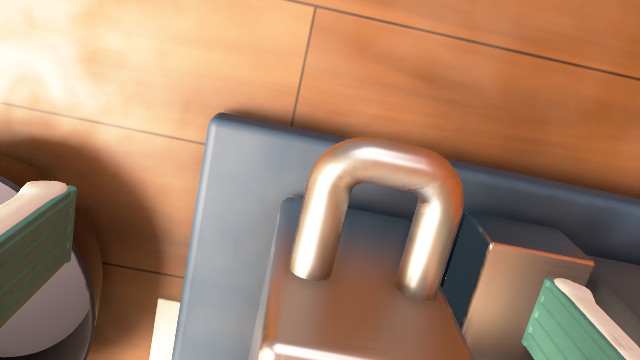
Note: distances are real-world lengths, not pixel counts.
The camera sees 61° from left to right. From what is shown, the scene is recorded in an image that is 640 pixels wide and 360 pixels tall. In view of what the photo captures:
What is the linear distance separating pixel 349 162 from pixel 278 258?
0.165ft

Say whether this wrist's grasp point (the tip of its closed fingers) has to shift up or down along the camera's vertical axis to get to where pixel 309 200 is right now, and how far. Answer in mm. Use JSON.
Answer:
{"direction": "up", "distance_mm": 20}

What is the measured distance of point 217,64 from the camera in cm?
27.6

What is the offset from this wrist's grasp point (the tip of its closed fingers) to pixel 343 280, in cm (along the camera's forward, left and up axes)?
(2.8, -1.1, -0.9)

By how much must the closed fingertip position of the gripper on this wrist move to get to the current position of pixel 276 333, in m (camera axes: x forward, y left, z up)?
(-0.012, 0.010, -0.017)

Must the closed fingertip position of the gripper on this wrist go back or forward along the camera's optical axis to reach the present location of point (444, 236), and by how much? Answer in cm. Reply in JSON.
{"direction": "forward", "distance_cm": 1.9}

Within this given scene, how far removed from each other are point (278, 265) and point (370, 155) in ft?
0.178

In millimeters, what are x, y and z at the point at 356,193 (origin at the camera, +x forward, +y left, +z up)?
(275, -18, -7)

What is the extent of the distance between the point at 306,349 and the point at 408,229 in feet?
0.389

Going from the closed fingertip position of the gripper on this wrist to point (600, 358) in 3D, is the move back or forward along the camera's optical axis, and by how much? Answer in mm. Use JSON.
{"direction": "back", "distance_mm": 32}

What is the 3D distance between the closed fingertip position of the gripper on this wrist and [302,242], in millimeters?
22

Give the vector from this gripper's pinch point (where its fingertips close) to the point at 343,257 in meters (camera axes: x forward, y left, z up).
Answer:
(0.046, -0.012, -0.004)

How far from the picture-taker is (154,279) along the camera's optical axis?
31.2cm

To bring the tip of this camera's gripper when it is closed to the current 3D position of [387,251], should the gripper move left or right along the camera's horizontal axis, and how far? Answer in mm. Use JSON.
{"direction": "right", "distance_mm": 31}

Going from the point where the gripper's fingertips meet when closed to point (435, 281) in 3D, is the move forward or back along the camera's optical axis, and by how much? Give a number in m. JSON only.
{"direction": "forward", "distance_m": 0.025}

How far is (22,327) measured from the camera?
12.37 inches

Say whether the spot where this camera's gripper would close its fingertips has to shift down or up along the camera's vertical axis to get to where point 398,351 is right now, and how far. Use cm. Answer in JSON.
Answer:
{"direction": "down", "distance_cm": 2.4}

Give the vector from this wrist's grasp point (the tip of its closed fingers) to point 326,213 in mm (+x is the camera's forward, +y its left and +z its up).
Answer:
(15, -5, 16)

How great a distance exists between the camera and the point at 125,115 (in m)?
0.283

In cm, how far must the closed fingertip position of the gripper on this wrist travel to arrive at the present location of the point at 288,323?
1.8
